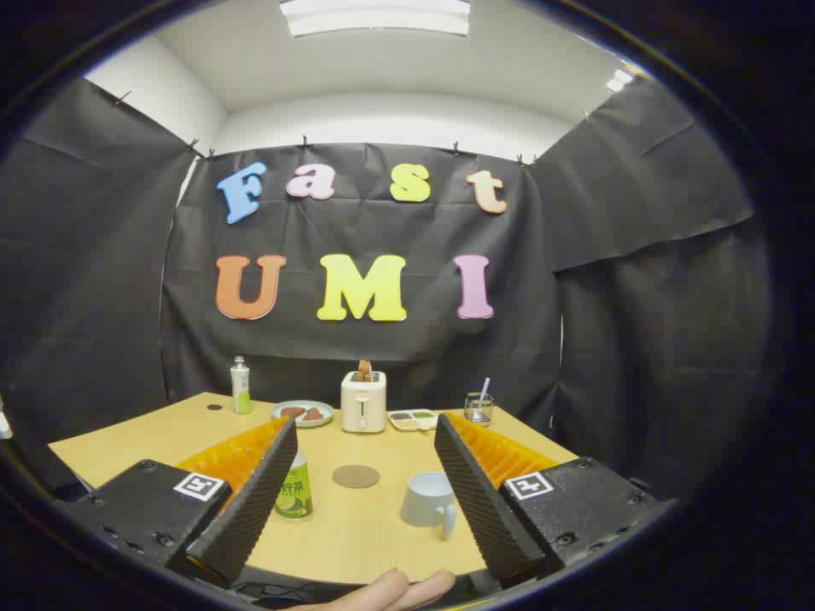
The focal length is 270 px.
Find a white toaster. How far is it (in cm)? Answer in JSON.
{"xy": [363, 401], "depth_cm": 69.6}
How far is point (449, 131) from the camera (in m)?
1.172
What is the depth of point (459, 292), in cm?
104.9
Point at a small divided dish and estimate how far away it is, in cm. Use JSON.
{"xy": [413, 419], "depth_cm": 76.7}
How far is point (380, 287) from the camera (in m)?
1.061
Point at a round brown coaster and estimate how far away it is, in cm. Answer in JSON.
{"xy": [356, 476], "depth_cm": 44.7}
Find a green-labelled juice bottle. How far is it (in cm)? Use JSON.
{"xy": [295, 487], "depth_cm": 27.8}
